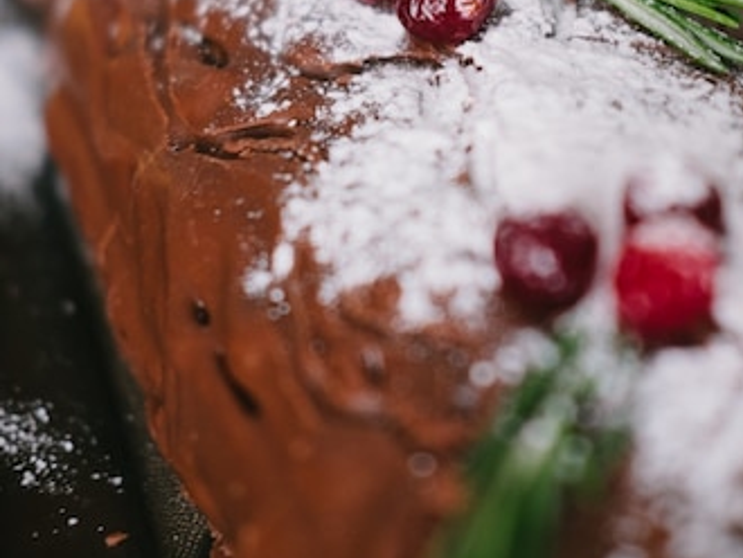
What width must the gripper clear to close on the red cranberry at pixel (667, 282), in centimeters?
1.3 centimeters
The red cranberry at pixel (667, 282) — depth?
[A] 46.7 centimeters
[B] 26.1 centimeters
[B]
Need to know how long the cluster of cranberries at pixel (640, 266) is before moving on.
[A] 0.4 centimeters
[B] 2.9 centimeters
[C] 1.5 centimeters
[D] 0.8 centimeters
[B]
